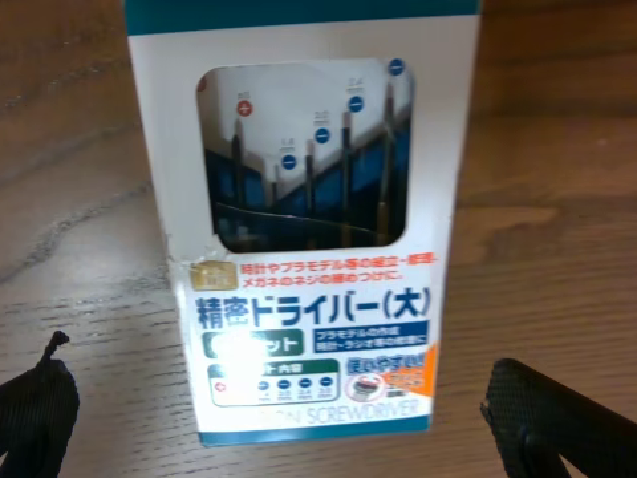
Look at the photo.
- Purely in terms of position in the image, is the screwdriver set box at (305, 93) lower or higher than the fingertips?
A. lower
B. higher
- B
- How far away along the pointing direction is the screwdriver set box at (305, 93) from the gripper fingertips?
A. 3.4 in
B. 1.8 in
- B
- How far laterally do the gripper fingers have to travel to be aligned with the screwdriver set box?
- Right 0.3 in.
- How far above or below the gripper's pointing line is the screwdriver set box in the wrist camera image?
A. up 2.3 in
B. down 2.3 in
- A
